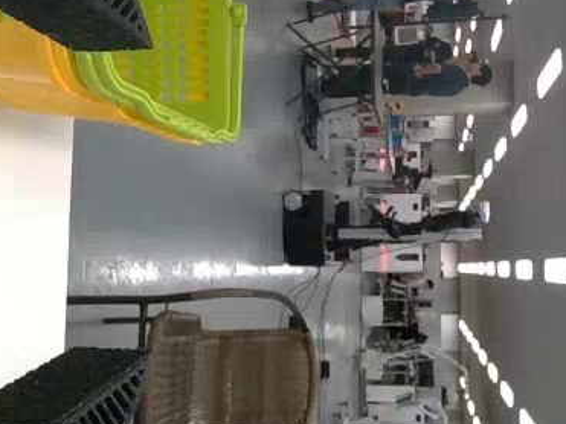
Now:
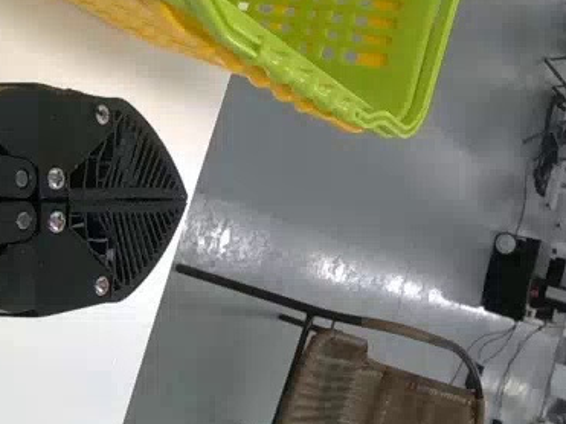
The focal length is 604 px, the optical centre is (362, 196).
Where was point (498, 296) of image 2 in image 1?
[297, 249]
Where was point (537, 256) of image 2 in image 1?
[324, 205]
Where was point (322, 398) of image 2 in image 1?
[173, 375]
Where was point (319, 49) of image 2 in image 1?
[159, 95]
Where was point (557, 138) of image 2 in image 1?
[315, 94]
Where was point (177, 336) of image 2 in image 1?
hidden
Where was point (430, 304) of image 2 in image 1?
[240, 274]
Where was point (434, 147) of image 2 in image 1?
hidden
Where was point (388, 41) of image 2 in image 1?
[205, 82]
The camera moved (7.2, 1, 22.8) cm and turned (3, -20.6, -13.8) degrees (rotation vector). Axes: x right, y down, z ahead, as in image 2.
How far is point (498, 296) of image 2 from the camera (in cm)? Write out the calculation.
Match in image 1: (297, 249)
Lens distortion: small
Without the rotation = (297, 249) rotated by (-3, 20.6, 13.8) degrees = (501, 292)
Shift in y = 292 - 296 = -4 px, too small to triangulate
Depth by eye ≈ 428.6 cm
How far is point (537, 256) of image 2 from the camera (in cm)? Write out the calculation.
Match in image 1: (324, 205)
Lens distortion: small
Without the rotation = (324, 205) rotated by (-3, 20.6, 13.8) degrees = (540, 255)
Shift in x = 540 - 537 = 3 px, too small to triangulate
Depth by eye ≈ 424.0 cm
